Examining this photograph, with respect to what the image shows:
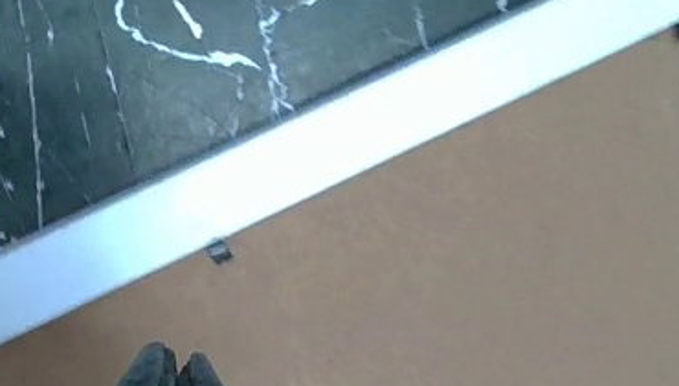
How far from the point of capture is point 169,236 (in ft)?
0.594

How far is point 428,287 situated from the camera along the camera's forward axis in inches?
8.00

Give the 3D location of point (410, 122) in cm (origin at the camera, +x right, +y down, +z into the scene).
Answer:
(1.6, -1.6, 19.7)

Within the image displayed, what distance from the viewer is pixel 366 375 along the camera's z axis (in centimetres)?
19.9

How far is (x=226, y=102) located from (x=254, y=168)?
0.027 m

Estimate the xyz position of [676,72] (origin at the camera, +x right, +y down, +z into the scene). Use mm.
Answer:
(82, -29, 220)

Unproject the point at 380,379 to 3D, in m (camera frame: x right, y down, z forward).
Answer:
(0.010, 0.047, 0.201)

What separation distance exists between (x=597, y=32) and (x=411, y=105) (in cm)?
5.0

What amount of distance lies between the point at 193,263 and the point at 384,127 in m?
0.055

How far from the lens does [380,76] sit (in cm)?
19.6

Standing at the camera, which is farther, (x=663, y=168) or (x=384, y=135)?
(x=663, y=168)

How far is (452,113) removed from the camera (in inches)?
7.89

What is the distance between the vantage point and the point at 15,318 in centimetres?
16.9

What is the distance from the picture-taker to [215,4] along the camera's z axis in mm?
203

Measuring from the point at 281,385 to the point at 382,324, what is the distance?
0.096ft

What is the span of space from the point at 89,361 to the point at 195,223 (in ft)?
0.135

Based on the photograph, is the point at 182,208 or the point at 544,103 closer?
the point at 182,208

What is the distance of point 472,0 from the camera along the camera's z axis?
22.4cm

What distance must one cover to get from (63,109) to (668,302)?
0.540ft

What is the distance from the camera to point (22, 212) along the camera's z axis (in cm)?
19.0

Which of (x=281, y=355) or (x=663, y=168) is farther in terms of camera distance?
(x=663, y=168)
